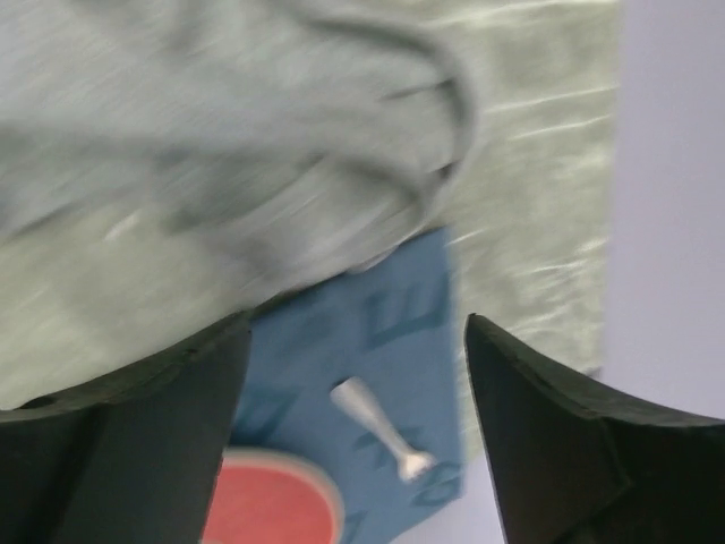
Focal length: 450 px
Determine whether the silver utensil located at (380, 425) is positioned at a distance of less than 0.38 meters from the camera. Yep
Determine whether the plate located at (272, 504) is positioned at a distance of less than 0.6 meters from the camera. Yep
Determine whether the grey garment located at (227, 147) is positioned at a distance of less than 0.3 meters from the camera. Yep
Determine whether the spot at (192, 509) is positioned at a distance of less than 0.2 meters from the camera. Yep
Determine whether the placemat located at (397, 329) is positioned at a distance of less than 0.2 meters from the camera. Nope
Determine whether the spot at (627, 346) is positioned at a distance of less than 0.26 meters from the camera. Nope
Check which of the spot at (324, 441) and the spot at (351, 158) is farther from the camera. spot at (324, 441)
